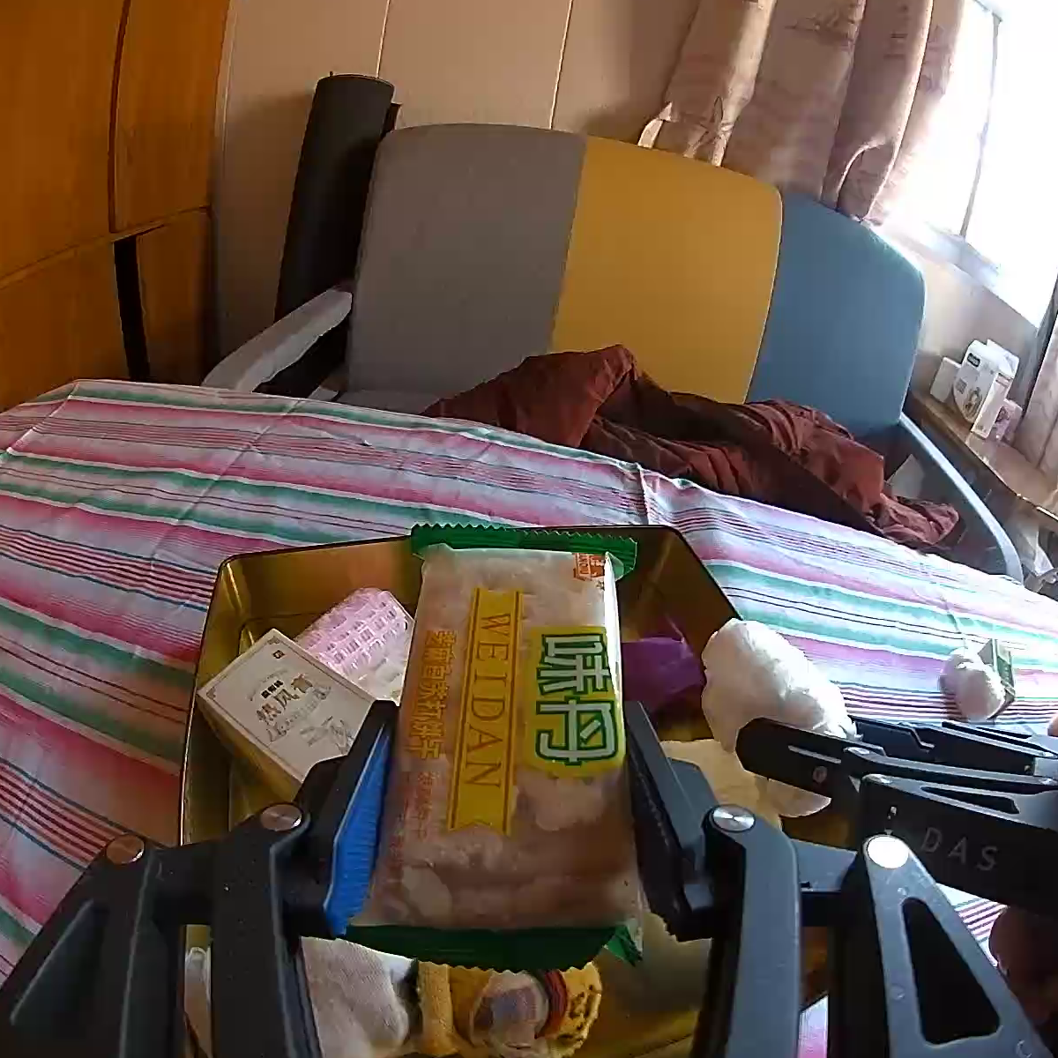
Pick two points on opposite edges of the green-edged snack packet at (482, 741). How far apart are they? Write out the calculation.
Actual size ≈ 4.5 cm
Edge pixels: (398, 728), (624, 765)
Size in the image = √((624 - 398)² + (765 - 728)²) = 229 px
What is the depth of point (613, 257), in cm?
81.1
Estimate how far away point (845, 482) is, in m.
0.562
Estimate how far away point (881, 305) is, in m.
0.783
